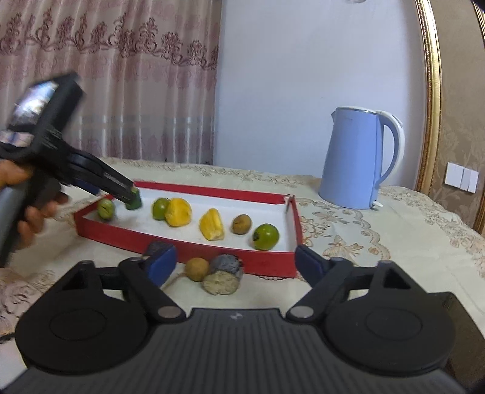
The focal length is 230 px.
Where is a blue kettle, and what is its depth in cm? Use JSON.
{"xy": [352, 178], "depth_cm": 45.9}
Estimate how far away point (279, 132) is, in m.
1.224
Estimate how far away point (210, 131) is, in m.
1.485
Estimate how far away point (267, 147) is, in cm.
128.7
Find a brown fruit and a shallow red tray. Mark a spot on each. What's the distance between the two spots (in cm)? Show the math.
Brown fruit: pixel (241, 223), depth ≈ 32.2 cm
Shallow red tray: pixel (270, 263), depth ≈ 23.3 cm
Offset across the image ≈ 4.2 cm
Depth offset = 32.2 - 23.3 = 8.9 cm
Straight-line distance = √(offset across the image² + depth offset²) = √(4.2² + 8.9²) = 9.8 cm
